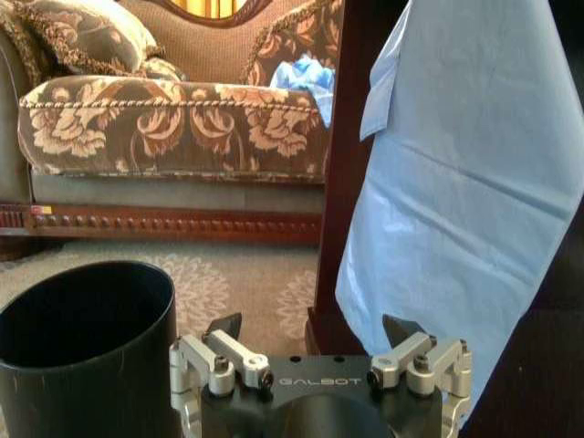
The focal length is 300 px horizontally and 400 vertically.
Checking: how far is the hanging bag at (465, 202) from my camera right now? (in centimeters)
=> Around 29.4 cm.
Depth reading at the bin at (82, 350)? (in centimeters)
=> Around 52.1 cm.
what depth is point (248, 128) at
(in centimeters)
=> Around 92.2 cm.
